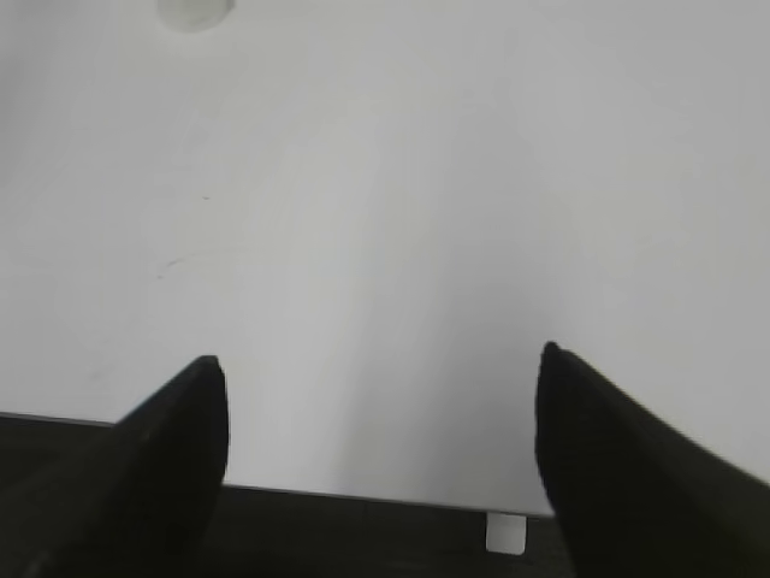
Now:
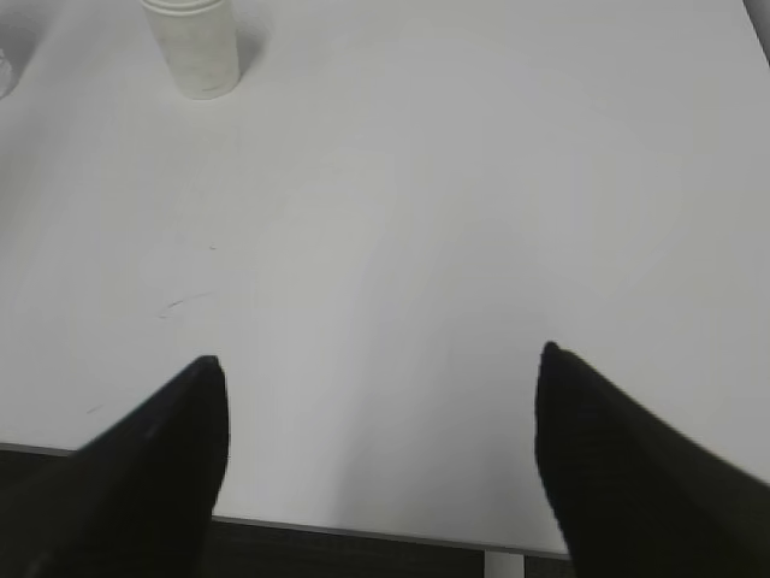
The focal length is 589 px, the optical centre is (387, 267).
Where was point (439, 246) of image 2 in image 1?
[445, 200]
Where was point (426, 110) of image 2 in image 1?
[433, 44]
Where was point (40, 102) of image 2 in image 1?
[17, 39]
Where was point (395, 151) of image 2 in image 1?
[399, 92]
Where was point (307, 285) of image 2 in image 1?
[307, 244]
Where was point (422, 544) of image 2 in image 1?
[425, 507]
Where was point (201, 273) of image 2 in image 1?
[197, 231]
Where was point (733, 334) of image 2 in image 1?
[749, 294]
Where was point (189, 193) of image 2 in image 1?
[180, 141]
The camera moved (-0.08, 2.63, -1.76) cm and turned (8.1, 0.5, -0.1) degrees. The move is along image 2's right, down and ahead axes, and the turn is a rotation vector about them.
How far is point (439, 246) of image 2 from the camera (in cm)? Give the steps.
Match in image 1: (445, 200)
Lens distortion: small
Without the rotation = (445, 200) rotated by (-8.1, -0.5, 0.1) degrees = (440, 284)
Parallax in y = 284 − 246 = 38 px
Pixels from centre = 284 − 267 = 17 px
Depth = (focal length × move down − pixels from centre × move ahead) ÷ parallax = (589 × 2.63 − 17 × (-1.76)) ÷ 38 = (1549.07 − (-29.92)) ÷ 38 = 1578.99 ÷ 38 = 41.6 cm
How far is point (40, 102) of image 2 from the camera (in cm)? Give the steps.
Match in image 1: (17, 39)
Lens distortion: small
Without the rotation = (17, 39) rotated by (-8.1, -0.5, 0.1) degrees = (26, 129)
Parallax in y = 129 − 102 = 27 px
Pixels from centre = 129 − 267 = -138 px
Depth = (focal length × move down − pixels from centre × move ahead) ÷ parallax = (589 × 2.63 − (-138) × (-1.76)) ÷ 27 = (1549.07 − 242.88) ÷ 27 = 1306.19 ÷ 27 = 48.4 cm
